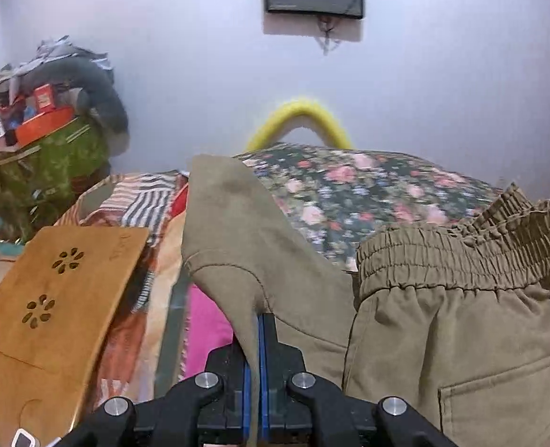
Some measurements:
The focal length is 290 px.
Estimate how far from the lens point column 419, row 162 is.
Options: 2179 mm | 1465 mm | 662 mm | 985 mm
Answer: 662 mm
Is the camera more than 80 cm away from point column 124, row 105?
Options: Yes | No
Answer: Yes
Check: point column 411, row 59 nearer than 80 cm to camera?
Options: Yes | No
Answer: No
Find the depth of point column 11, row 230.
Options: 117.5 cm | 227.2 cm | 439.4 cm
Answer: 117.5 cm
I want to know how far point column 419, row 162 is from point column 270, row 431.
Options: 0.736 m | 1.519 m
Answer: 0.736 m
